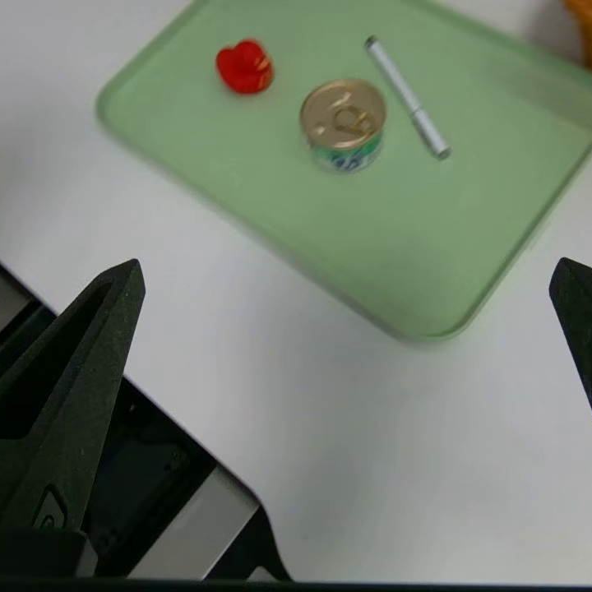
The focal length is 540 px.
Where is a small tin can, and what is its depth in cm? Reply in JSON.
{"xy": [344, 108], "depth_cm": 40.9}
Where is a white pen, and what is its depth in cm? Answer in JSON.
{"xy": [421, 120], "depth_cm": 42.9}
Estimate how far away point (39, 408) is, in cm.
8.3
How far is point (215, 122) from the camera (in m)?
0.458
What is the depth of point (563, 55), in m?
0.443
